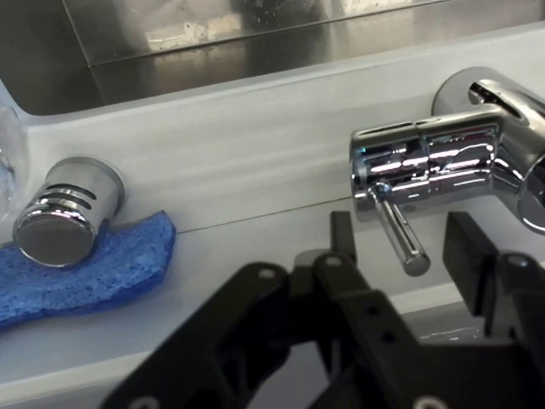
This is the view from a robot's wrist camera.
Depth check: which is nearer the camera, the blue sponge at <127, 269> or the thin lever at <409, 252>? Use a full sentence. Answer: Looking at the blue sponge at <127, 269> and the thin lever at <409, 252>, the camera sits closer to the thin lever.
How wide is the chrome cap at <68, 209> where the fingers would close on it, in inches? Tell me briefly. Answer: Measured across, the chrome cap at <68, 209> comes to 1.5 in.
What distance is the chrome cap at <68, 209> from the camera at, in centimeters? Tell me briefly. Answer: The chrome cap at <68, 209> sits 22.9 cm from the camera.
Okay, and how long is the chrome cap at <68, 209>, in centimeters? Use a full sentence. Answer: Along its longest axis, the chrome cap at <68, 209> measures 6.7 cm.
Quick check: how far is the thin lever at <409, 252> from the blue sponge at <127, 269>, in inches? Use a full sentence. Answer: The distance of the thin lever at <409, 252> from the blue sponge at <127, 269> is about 6.0 in.
